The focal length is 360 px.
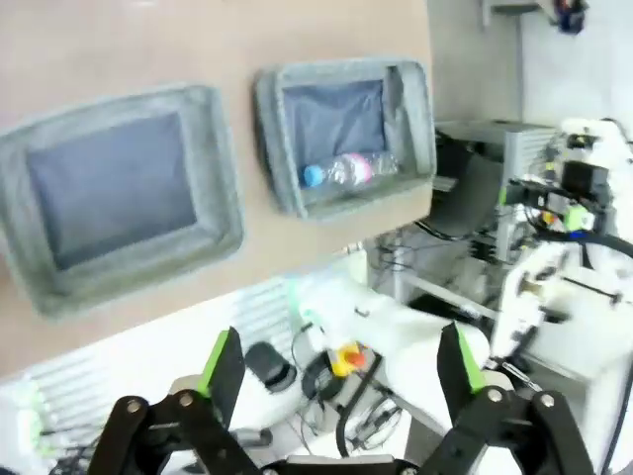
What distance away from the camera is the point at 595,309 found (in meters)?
2.475

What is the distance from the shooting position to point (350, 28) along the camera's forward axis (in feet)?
1.736

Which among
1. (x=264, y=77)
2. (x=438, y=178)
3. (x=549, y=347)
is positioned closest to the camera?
(x=264, y=77)

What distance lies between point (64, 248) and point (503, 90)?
315.5 centimetres

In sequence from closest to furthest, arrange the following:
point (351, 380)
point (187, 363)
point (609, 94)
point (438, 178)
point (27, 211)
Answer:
point (27, 211)
point (187, 363)
point (351, 380)
point (438, 178)
point (609, 94)

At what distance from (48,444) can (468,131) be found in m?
1.889

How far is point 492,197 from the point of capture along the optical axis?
131.2 cm

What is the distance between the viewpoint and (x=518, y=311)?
1714mm

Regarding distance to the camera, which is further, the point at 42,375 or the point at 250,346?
the point at 250,346

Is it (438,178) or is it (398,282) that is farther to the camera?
(398,282)

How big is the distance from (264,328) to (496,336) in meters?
1.368

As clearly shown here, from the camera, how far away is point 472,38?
2.148m

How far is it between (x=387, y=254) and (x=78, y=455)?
2.008 metres

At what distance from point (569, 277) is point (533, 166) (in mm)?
1407

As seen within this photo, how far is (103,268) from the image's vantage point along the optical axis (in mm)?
406

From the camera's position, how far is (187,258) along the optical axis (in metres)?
0.447

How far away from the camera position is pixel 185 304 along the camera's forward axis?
50.4 centimetres

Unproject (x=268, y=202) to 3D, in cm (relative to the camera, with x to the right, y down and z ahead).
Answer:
(-7.9, -6.1, 53.8)

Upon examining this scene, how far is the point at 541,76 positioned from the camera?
2.451 metres

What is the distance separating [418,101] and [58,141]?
0.546 m

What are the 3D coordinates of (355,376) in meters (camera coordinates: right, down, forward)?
(0.102, 0.392, 0.999)

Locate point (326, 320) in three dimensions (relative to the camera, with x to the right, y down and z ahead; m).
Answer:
(0.014, 0.172, 0.784)

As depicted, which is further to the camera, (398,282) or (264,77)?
(398,282)
